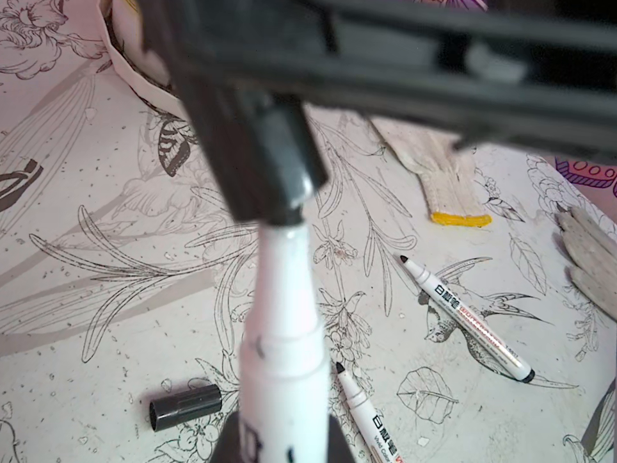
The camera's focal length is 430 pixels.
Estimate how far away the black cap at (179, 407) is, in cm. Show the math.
Real size ≈ 3.5 cm
Edge pixels: (150, 417), (221, 394)
Size in the image = √((221 − 150)² + (417 − 394)²) = 75 px
Distance from the camera = focal length × real size ÷ size in the image = 430 × 3.5 ÷ 75 = 20.1 cm
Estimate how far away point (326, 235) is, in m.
0.324
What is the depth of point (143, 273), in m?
0.251
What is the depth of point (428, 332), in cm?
31.6
